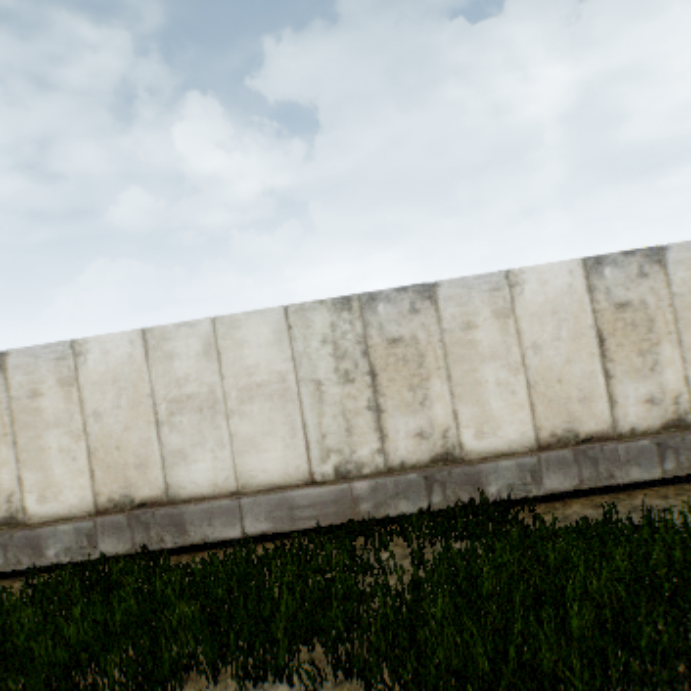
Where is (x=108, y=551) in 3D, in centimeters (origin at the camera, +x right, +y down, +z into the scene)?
(-391, 337, 1043)

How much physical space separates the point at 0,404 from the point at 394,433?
6625mm

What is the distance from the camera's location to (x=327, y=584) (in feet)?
24.3

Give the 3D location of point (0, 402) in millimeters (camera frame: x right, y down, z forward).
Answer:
(-5820, 951, 10502)

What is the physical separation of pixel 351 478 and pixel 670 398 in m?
5.24

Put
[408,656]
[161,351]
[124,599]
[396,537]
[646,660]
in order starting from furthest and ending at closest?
1. [161,351]
2. [396,537]
3. [124,599]
4. [408,656]
5. [646,660]

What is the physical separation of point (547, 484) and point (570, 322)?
2621 millimetres

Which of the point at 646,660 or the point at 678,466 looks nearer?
the point at 646,660

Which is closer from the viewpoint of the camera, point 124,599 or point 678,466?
point 124,599

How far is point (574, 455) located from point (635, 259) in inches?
129

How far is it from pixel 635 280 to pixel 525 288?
1.74 meters

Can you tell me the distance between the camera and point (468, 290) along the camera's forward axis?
10.2 meters

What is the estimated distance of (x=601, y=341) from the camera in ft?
33.4

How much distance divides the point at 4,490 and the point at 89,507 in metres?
1.47

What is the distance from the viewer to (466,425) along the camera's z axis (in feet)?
33.6

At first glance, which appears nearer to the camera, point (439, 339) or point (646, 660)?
point (646, 660)

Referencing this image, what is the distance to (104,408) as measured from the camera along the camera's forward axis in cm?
1044

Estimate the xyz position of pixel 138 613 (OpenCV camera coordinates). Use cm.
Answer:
(-251, 322, 768)

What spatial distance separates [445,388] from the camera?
10260mm

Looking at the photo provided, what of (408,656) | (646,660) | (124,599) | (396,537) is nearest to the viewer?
(646,660)

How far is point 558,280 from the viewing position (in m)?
10.2

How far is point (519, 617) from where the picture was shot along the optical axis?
574 centimetres

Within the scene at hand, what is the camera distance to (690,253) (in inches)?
398
